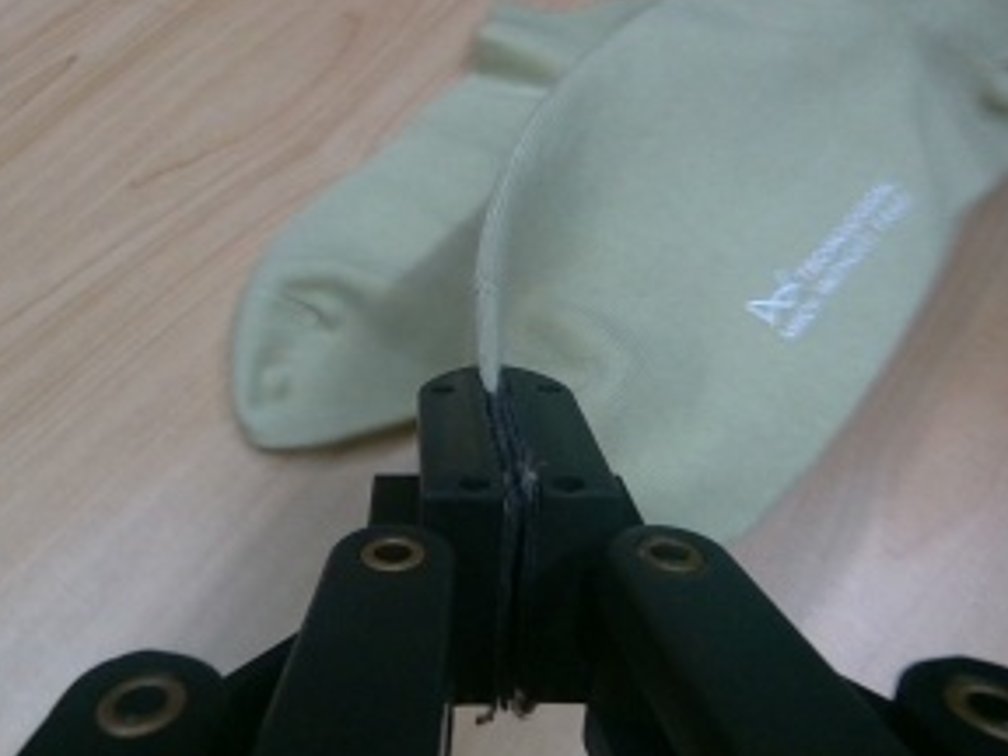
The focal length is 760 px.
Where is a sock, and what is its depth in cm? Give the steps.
Position in the image: (757, 155)
Edges: (595, 53), (919, 299)
Size in pixels = √((919 − 595)² + (299 − 53)²) = 407 px
Real size ≈ 7.0 cm
Distance = focal length × real size / size in pixels = 760 × 7.0 / 407 = 13.1 cm
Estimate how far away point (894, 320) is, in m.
0.127
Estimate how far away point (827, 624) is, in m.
0.171
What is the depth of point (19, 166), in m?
0.235
